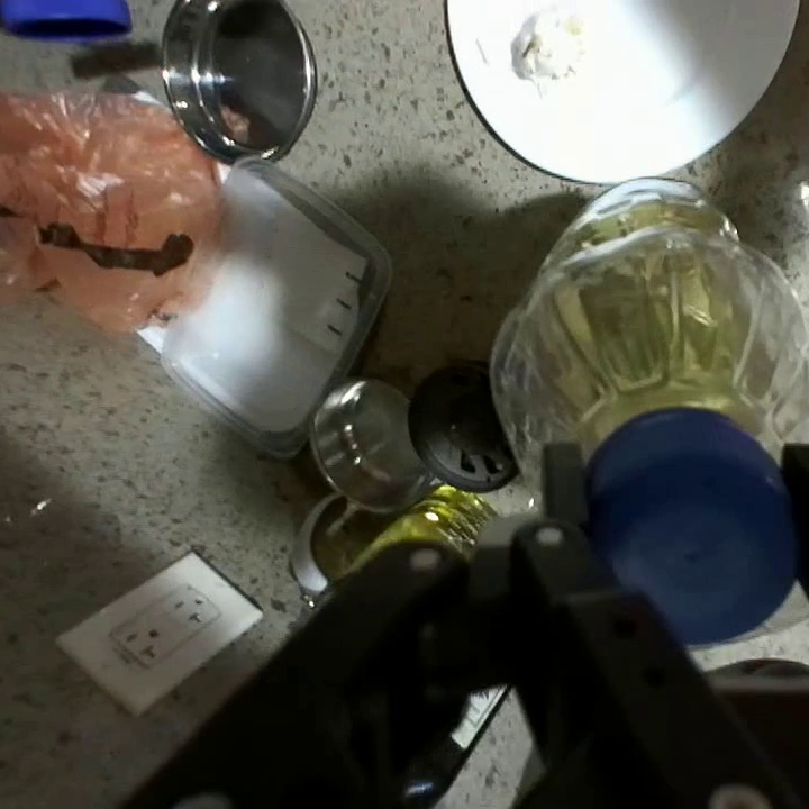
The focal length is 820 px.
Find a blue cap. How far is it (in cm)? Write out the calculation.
Location: (691, 551)
Endpoints: (611, 434), (782, 605)
Size in pixels = √((782 - 611)² + (605 - 434)²) = 242 px
Physical size ≈ 4.5 cm
Distance = focal length · physical size / size in pixels = 820 · 4.5 / 242 = 15.2 cm
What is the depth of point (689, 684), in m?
0.087
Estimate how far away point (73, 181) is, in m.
0.586
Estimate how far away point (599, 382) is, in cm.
20.6
